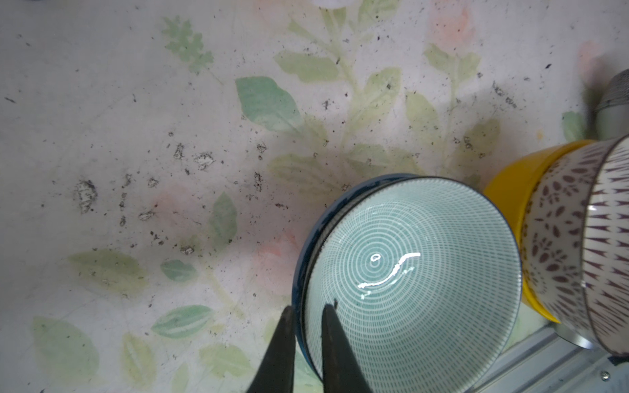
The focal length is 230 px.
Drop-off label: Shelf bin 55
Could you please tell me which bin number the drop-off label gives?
Bin 55
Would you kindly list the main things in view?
Gripper fingers, ringed dish, yellow item, patterned bowl-like items, leaf-print surface
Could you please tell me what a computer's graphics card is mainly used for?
It is mainly used to process and produce the images shown on a display.
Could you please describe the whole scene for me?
A dark gripper reaches in from the bottom edge toward a round, pale green-blue dish with fine concentric rings, which has a dark rim behind it. To the right are a yellow item and patterned, bowl-like items. The worn, pale surface is printed with faded green leaves and marked with dark specks.
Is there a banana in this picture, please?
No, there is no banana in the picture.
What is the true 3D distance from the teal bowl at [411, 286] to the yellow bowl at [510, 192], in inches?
approx. 3.4 inches
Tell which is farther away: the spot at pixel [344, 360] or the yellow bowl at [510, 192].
the yellow bowl at [510, 192]
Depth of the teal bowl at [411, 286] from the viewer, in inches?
approx. 6.0 inches
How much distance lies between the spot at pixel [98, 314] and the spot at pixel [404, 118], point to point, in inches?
approx. 9.6 inches
